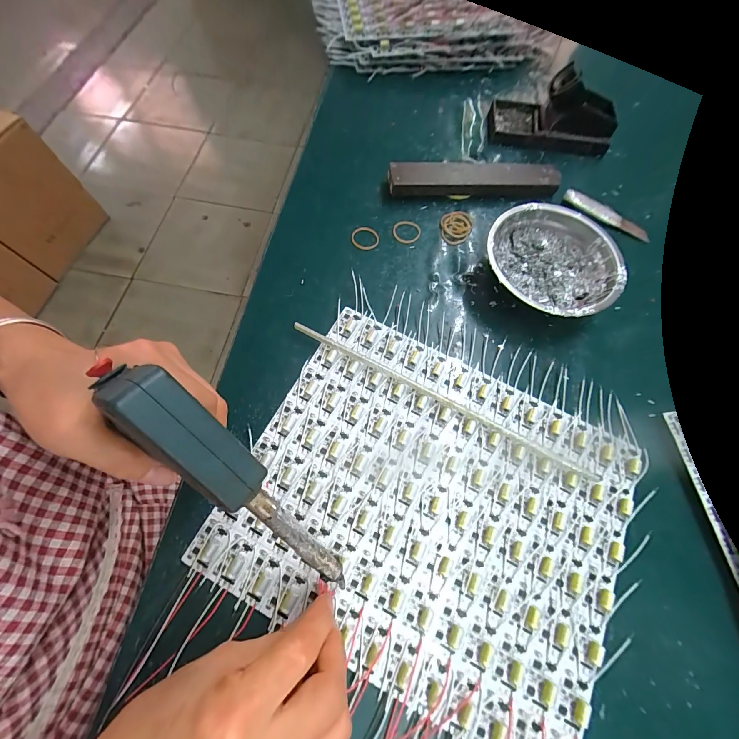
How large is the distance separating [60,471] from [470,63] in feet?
2.142

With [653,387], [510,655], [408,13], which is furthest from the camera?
[408,13]

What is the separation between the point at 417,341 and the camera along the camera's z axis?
0.997ft

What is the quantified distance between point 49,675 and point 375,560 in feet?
0.783

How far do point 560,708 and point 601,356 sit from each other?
10.78 inches

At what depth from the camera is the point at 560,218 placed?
333 mm

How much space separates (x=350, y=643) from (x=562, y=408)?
249 millimetres

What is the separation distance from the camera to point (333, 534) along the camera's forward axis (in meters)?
0.244

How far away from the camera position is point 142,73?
1489mm

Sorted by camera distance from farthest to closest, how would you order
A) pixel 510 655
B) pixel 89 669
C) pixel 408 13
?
pixel 408 13 > pixel 89 669 > pixel 510 655

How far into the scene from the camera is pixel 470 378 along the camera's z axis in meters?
0.294

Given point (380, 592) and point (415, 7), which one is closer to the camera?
point (380, 592)

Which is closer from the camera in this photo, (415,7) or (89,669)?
(89,669)

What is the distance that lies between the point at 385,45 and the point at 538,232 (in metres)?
0.317

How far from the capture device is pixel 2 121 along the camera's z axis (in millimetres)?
886

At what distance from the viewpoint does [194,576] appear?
0.230 metres

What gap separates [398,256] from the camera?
341 mm

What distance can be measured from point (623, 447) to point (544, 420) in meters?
0.070

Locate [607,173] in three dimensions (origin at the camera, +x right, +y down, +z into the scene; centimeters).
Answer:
(29.9, -24.7, 40.7)

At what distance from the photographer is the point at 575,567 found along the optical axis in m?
0.243

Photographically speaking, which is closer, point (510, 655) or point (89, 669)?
point (510, 655)

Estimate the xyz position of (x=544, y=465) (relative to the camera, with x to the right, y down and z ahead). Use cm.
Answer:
(14.3, 7.9, 26.5)

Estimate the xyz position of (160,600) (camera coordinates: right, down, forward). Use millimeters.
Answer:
(-145, 160, 224)
